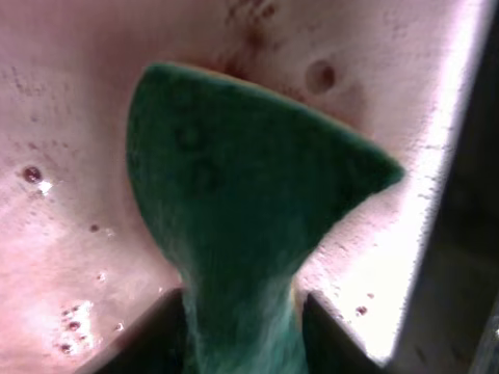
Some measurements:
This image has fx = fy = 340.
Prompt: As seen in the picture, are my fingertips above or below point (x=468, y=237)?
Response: below

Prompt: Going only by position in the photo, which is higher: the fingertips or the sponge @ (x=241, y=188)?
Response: the sponge @ (x=241, y=188)

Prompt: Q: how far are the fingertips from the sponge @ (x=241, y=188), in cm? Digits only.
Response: 3.6

